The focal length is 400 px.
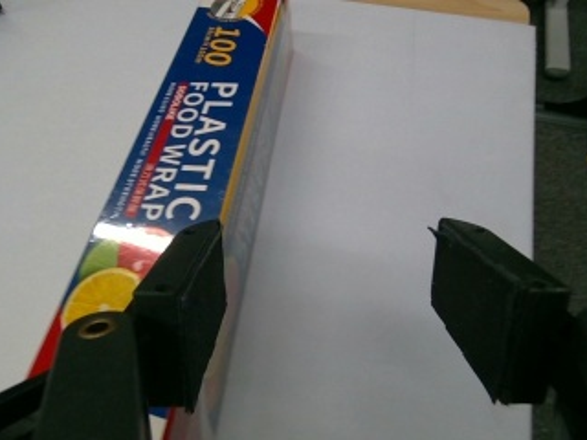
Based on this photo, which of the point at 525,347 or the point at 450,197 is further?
the point at 450,197

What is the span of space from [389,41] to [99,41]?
0.23 meters

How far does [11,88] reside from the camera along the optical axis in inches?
11.69

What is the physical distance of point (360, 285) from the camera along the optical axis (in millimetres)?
198

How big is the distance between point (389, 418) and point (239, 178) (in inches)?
4.71

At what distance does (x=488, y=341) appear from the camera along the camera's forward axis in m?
0.08

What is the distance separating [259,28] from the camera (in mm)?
230

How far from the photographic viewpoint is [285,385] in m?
0.17

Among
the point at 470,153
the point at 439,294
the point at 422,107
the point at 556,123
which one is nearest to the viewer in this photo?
the point at 439,294

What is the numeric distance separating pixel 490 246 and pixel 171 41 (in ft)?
1.02

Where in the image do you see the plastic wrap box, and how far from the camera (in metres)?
(184, 165), 0.174 metres

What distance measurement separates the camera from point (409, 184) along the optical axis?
23.0cm

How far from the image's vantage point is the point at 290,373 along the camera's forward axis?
0.580ft

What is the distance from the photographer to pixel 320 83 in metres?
0.28

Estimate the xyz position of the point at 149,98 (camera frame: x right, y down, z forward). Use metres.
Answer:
(-0.102, -0.087, 0.282)

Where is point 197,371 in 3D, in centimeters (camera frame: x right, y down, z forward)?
(-1.8, 2.9, 7.6)

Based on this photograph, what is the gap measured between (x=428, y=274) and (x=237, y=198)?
0.10 m

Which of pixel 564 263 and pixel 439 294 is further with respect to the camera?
pixel 564 263
